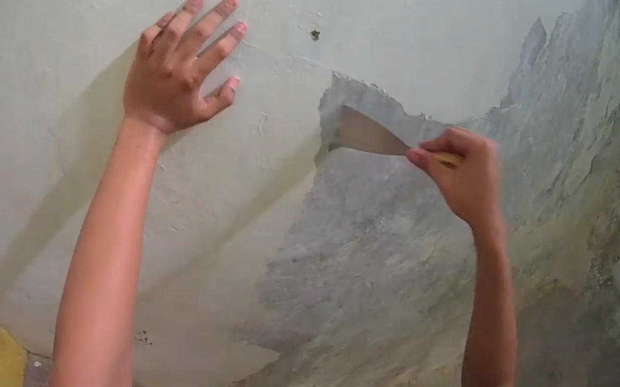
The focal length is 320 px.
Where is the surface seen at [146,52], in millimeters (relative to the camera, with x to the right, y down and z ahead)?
(-155, -135, 260)

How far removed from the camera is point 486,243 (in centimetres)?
31.4

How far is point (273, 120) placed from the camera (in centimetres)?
38.2

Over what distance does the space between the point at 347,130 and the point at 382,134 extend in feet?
0.163

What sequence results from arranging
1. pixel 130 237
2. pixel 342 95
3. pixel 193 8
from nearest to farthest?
pixel 130 237 < pixel 193 8 < pixel 342 95

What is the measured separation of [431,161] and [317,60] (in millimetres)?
171

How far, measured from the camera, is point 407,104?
1.360 ft

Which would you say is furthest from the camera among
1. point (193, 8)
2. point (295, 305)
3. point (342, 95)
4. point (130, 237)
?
point (295, 305)

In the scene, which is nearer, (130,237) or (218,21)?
(130,237)

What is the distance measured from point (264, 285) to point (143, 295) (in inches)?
9.30

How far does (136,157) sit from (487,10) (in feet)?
1.564

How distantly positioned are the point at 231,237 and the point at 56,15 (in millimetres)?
398

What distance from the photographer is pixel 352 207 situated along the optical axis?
51.6cm

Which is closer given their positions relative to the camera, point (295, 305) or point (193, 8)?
point (193, 8)

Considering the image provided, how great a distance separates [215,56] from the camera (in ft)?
0.909

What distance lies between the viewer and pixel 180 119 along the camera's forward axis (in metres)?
0.309

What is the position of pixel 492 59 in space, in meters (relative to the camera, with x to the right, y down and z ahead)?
(0.290, -0.185, 0.405)

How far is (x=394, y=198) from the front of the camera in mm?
533

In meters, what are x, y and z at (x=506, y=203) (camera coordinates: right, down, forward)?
(0.471, 0.042, 0.666)

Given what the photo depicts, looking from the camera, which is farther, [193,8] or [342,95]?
[342,95]

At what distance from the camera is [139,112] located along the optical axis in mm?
294

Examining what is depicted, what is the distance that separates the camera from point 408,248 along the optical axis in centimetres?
65.2

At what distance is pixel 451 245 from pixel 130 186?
681mm
